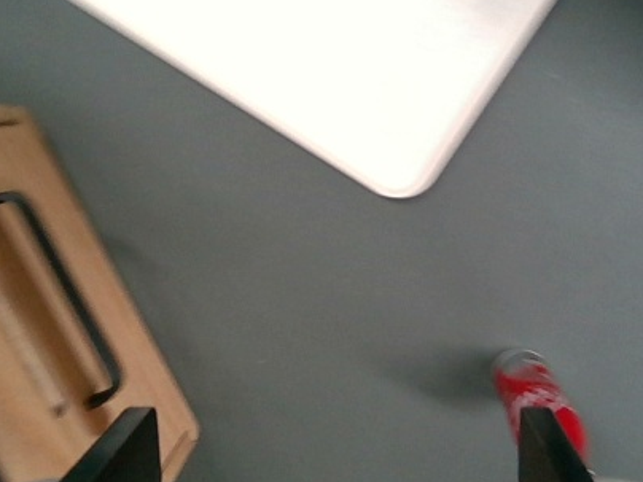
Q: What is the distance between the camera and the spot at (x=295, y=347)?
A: 587 mm
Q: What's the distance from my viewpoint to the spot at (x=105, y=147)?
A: 561 mm
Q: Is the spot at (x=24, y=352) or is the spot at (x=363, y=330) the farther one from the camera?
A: the spot at (x=363, y=330)
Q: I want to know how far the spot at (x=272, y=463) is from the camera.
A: 616 mm
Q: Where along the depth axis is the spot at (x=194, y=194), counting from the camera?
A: 563 mm
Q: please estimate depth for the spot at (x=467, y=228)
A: 545 mm
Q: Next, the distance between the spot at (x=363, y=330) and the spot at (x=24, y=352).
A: 280 mm
